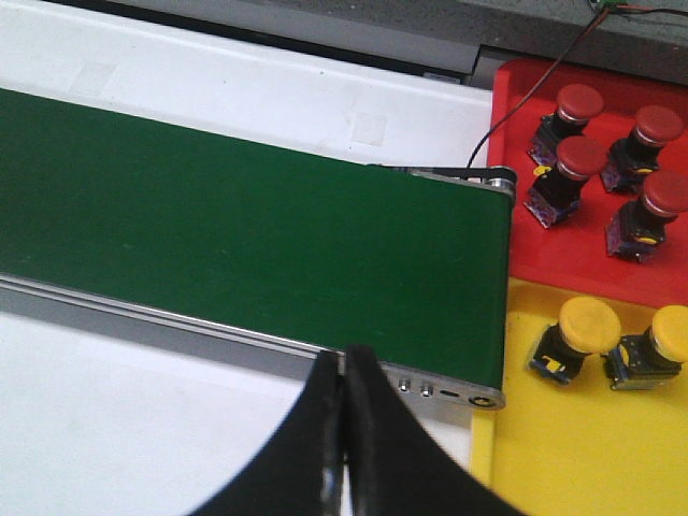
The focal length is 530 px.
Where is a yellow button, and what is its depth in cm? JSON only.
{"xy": [591, 327], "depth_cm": 32.8}
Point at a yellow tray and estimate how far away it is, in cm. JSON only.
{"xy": [582, 448], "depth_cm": 36.4}
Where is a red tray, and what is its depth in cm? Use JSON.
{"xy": [564, 255], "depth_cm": 44.6}
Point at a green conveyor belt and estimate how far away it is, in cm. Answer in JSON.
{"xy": [330, 253], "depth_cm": 35.7}
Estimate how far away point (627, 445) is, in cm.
36.6
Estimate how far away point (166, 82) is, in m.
0.53
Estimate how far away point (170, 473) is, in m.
0.34
